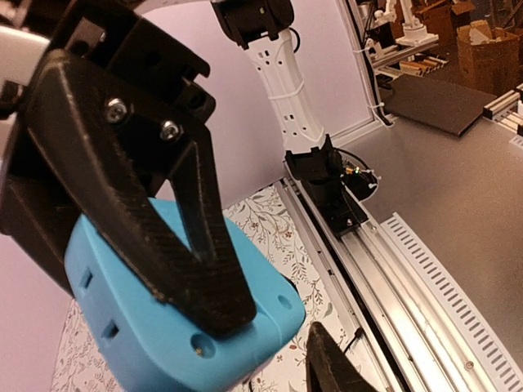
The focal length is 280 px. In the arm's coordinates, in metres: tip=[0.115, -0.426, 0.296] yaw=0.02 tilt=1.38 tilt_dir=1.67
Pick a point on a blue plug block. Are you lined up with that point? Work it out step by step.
Blue plug block: at (153, 349)
Going straight down, the gripper lands at: (259, 335)
Gap right in the picture ≈ 0.003 m
Gap up in the picture ≈ -0.026 m
Picture right, in the arm's axes = (cos(yaw), sin(yaw)) = (cos(0.02), sin(0.02)) = (1.000, 0.020)
Picture up, in the arm's axes = (-sin(yaw), cos(yaw)) = (-0.020, 1.000)
Move = gap right * picture right + gap up * picture up = 0.003 * (1.000, 0.020) + (-0.026) * (-0.020, 1.000) = (0.004, -0.026) m
Goal = tip + move = (0.115, -0.426) + (0.004, -0.026) = (0.119, -0.452) m
Length of the move = sqrt(0.004^2 + (-0.026)^2) = 0.026 m
Lined up (within 0.02 m)? 0.026 >= 0.02, so no
